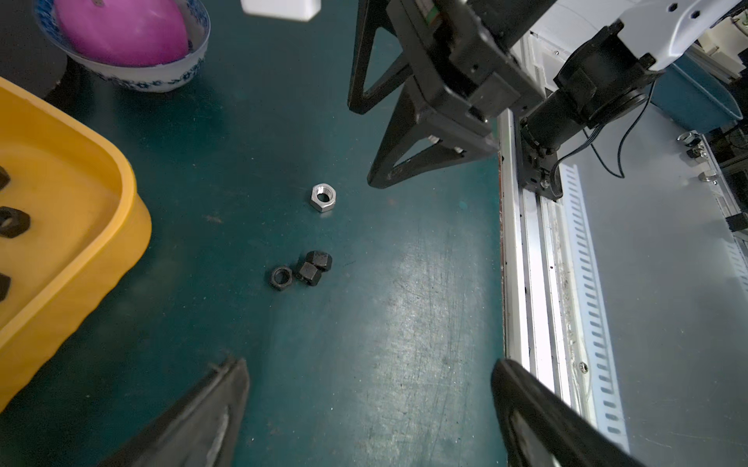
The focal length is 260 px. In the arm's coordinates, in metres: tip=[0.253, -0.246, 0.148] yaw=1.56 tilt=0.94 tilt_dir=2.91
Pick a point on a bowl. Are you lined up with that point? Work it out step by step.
Bowl: pixel (193, 61)
Going straight down, the gripper lands at: (321, 365)
Error right in the image ≈ -0.134 m
Error up in the image ≈ 0.224 m
Image right, in the arm's axes = (cos(yaw), sin(yaw)) = (cos(1.56), sin(1.56)) = (0.011, 1.000)
Image up, in the arm's axes = (-sin(yaw), cos(yaw)) = (-1.000, 0.011)
Move = error right × image right + error up × image up = -0.134 × (0.011, 1.000) + 0.224 × (-1.000, 0.011) = (-0.225, -0.132) m
Goal = tip + move = (0.253, -0.246) + (-0.225, -0.132) = (0.028, -0.378) m
Distance to move = √((-0.225)² + (-0.132)²) = 0.261 m
Lined up (within 0.02 m)? 0.261 ≥ 0.02, so no
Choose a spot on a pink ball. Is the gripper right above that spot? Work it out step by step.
Pink ball: pixel (121, 32)
Going straight down, the gripper lands at: (321, 365)
Error right in the image ≈ -0.168 m
Error up in the image ≈ 0.203 m
Image right, in the arm's axes = (cos(yaw), sin(yaw)) = (cos(1.56), sin(1.56)) = (0.011, 1.000)
Image up, in the arm's axes = (-sin(yaw), cos(yaw)) = (-1.000, 0.011)
Move = error right × image right + error up × image up = -0.168 × (0.011, 1.000) + 0.203 × (-1.000, 0.011) = (-0.205, -0.166) m
Goal = tip + move = (0.253, -0.246) + (-0.205, -0.166) = (0.048, -0.412) m
Distance to move = √((-0.205)² + (-0.166)²) = 0.264 m
Lined up (within 0.02 m)? 0.264 ≥ 0.02, so no
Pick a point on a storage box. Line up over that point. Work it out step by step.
Storage box: pixel (121, 174)
Going straight down, the gripper lands at: (321, 365)
Error right in the image ≈ -0.138 m
Error up in the image ≈ 0.101 m
Image right, in the arm's axes = (cos(yaw), sin(yaw)) = (cos(1.56), sin(1.56)) = (0.011, 1.000)
Image up, in the arm's axes = (-sin(yaw), cos(yaw)) = (-1.000, 0.011)
Move = error right × image right + error up × image up = -0.138 × (0.011, 1.000) + 0.101 × (-1.000, 0.011) = (-0.103, -0.137) m
Goal = tip + move = (0.253, -0.246) + (-0.103, -0.137) = (0.150, -0.383) m
Distance to move = √((-0.103)² + (-0.137)²) = 0.171 m
Lined up already (within 0.02 m)? 0.171 ≥ 0.02, so no
